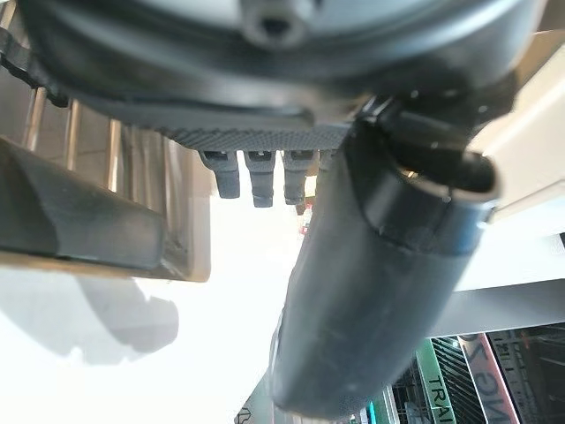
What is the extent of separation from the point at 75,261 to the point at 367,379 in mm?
110

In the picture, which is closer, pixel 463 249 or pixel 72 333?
pixel 463 249

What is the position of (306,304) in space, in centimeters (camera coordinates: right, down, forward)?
(0.3, 2.1, 6.9)

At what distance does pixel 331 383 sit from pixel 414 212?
0.188 ft

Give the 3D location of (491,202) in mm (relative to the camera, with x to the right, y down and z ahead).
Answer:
(35, -4, 48)

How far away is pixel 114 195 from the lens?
12.8 cm

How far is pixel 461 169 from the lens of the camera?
0.176 feet

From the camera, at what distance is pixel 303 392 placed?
8.2cm

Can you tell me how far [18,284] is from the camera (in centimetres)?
7.8

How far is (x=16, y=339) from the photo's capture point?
0.074m

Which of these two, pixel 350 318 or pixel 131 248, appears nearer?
pixel 350 318

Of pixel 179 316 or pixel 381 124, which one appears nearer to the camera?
pixel 381 124

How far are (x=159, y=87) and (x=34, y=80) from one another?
0.145 meters

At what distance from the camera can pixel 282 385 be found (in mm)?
86

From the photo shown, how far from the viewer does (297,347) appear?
7.6 cm

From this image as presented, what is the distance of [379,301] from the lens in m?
0.058
